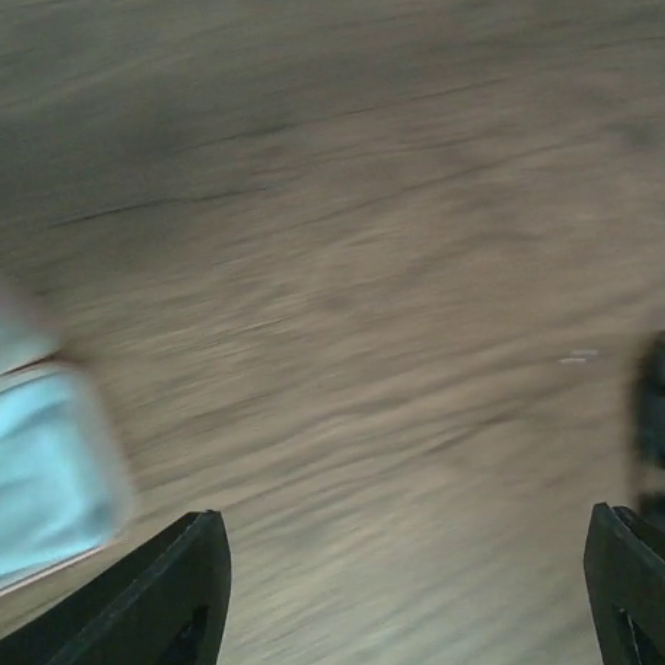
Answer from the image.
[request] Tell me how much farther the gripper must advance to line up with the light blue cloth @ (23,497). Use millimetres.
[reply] approx. 80 millimetres
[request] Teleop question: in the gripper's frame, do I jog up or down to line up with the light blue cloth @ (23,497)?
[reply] down
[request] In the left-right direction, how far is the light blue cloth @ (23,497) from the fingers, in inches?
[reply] left: 5.2 inches
